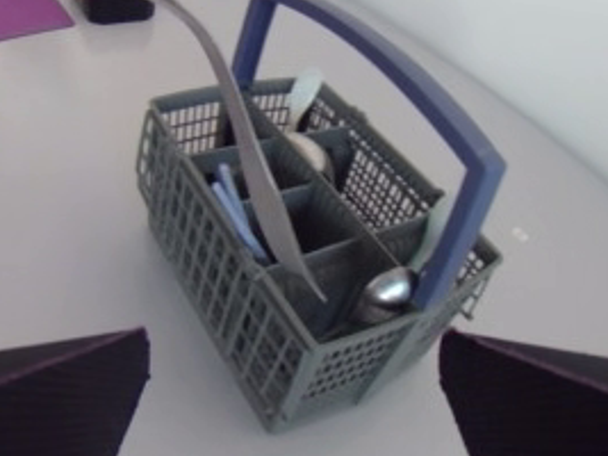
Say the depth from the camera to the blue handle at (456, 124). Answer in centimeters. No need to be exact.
22 centimeters.
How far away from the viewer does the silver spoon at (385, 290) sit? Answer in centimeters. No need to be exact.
27 centimeters.
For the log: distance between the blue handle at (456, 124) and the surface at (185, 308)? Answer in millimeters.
242 millimeters.
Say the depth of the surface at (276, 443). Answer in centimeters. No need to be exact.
31 centimeters.
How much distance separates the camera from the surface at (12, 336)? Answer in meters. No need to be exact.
0.32 meters.
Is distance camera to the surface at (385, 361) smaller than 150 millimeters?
Nope.
